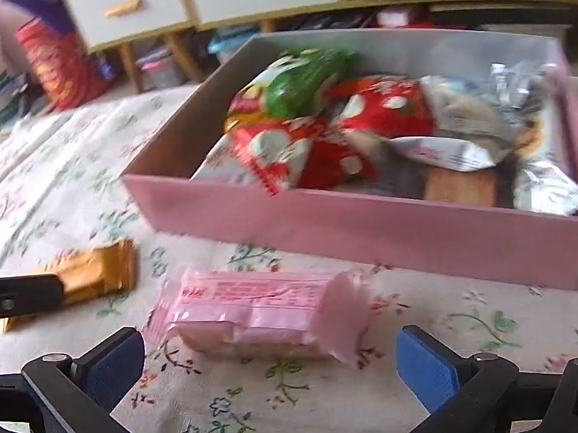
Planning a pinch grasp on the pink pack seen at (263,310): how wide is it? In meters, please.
Looks like 0.037 meters.

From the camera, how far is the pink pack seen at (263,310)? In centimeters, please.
Close to 18.4 centimeters.

